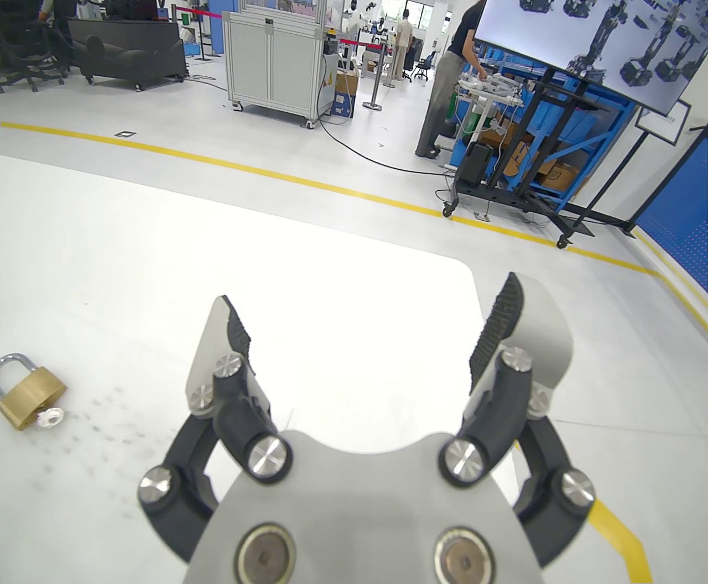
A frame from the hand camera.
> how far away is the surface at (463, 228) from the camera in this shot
6.5 feet
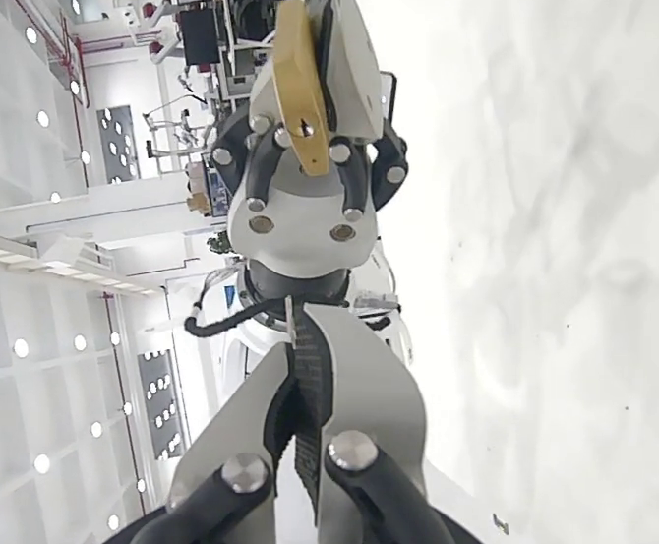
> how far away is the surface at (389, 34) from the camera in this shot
1.7 feet
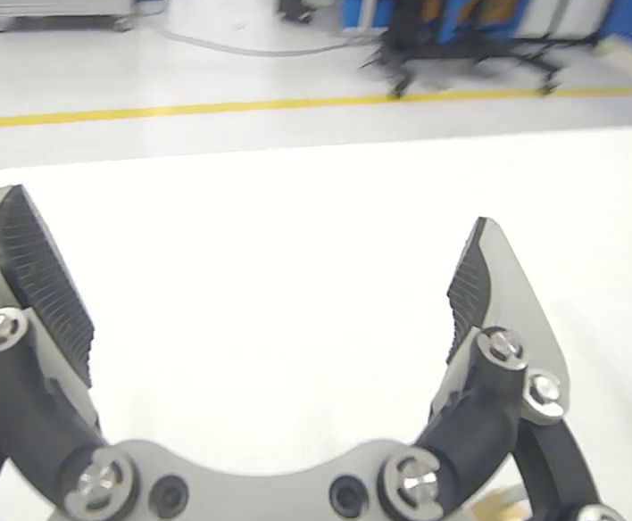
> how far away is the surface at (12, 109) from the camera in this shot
5.9 feet
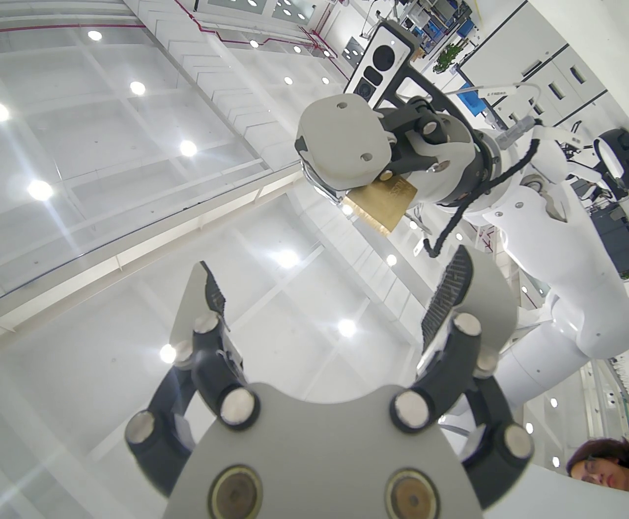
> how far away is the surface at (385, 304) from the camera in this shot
13.8 feet
